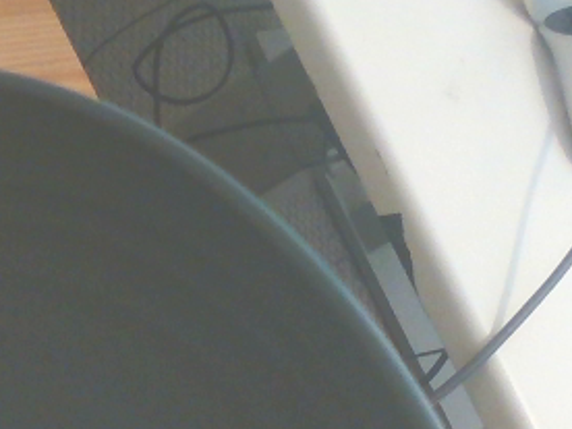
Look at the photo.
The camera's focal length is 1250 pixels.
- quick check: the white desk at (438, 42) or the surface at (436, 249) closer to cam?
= surface at (436, 249)
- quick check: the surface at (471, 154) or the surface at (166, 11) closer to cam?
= surface at (471, 154)
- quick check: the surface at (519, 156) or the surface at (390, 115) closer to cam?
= surface at (390, 115)
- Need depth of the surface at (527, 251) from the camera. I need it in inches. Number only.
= 24.8
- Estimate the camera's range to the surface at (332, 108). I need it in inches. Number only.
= 22.7
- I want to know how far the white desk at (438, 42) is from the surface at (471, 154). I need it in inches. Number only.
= 2.7
